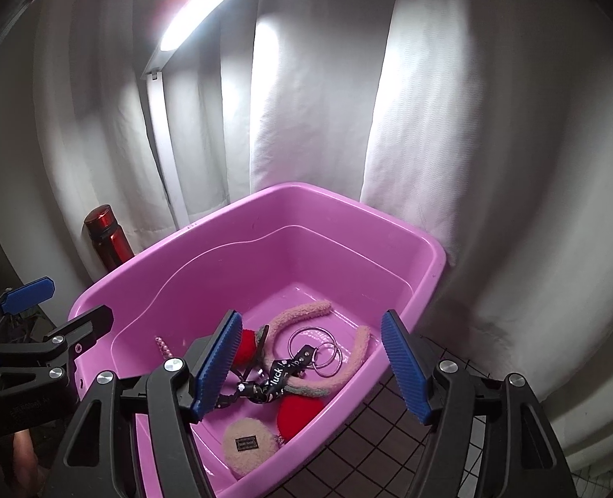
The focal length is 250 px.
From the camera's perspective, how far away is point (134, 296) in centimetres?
23.8

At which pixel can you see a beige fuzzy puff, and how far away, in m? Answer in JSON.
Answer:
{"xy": [249, 438], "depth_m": 0.215}

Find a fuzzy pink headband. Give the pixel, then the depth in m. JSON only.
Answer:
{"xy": [306, 311], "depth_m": 0.384}

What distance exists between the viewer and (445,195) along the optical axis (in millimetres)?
215

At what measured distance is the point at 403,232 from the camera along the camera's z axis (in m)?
0.270

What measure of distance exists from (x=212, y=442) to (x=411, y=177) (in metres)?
0.398

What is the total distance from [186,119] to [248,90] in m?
0.136

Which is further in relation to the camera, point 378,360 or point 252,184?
point 252,184

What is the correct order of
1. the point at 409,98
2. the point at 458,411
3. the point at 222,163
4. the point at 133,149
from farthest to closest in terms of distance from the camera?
the point at 222,163 → the point at 133,149 → the point at 409,98 → the point at 458,411

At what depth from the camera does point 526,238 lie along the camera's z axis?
21.1cm

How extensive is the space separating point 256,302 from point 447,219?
309mm

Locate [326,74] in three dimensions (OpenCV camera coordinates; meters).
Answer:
(0.024, -0.223, 0.266)

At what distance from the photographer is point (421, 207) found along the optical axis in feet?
0.827

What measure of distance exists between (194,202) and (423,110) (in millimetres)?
478

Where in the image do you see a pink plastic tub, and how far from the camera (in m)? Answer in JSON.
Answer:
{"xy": [434, 264], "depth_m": 0.221}

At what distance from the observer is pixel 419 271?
25.7cm

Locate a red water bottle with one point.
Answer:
(109, 239)

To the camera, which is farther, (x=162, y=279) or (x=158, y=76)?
(x=158, y=76)

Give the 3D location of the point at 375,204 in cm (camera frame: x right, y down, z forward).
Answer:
(8.8, -5.7, 31.1)

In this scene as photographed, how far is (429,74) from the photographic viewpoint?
163 mm

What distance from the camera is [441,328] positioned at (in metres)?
0.337
